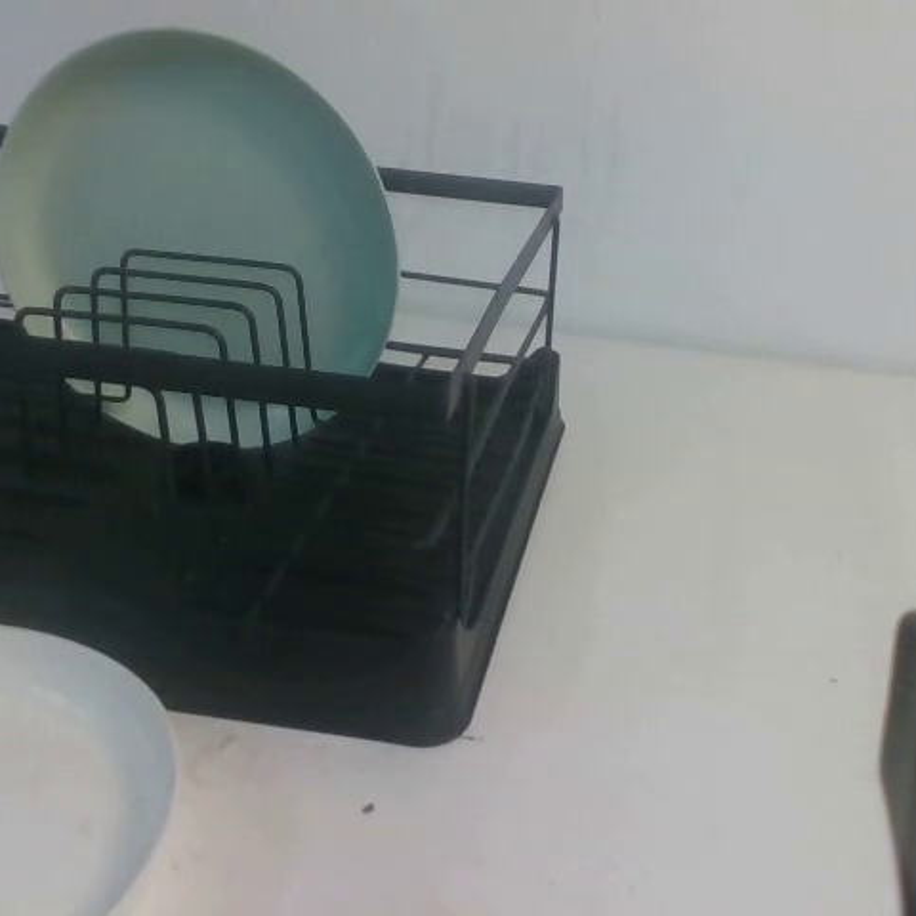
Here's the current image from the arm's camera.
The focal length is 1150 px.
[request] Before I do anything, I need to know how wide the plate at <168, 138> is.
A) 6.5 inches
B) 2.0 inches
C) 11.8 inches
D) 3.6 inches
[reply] A
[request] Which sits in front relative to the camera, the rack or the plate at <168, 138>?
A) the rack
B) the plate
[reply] A
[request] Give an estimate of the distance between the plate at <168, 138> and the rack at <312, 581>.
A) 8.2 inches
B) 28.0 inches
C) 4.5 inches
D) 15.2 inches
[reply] A
